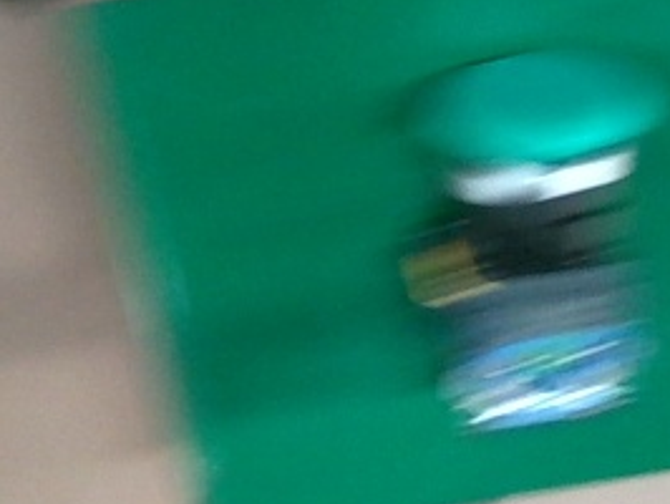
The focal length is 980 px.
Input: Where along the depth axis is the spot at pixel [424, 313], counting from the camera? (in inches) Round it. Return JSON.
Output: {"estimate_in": 9}
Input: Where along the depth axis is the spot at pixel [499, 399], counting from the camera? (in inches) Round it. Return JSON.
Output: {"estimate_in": 10}
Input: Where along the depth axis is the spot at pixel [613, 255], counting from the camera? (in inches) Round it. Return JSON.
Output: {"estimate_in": 9}
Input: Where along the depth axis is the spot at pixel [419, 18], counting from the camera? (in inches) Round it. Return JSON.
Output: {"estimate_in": 8}
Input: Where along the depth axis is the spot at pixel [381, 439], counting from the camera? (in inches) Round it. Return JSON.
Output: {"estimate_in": 10}
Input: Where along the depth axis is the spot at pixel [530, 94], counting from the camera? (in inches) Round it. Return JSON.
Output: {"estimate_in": 8}
